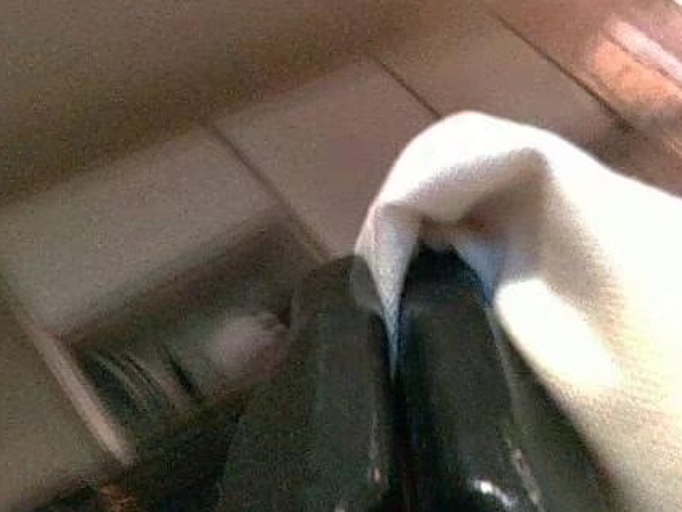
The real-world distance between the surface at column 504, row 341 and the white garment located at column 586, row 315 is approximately 0.9 cm.
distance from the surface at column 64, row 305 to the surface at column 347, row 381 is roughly 83.6 cm
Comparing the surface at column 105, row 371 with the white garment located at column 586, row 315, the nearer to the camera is the white garment located at column 586, row 315.
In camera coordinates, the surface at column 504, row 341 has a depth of 7.1 cm.
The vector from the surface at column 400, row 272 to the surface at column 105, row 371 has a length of 79.9 cm.
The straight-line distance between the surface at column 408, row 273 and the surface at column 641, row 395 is 2.8 cm.
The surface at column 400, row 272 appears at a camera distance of 7.9 cm.
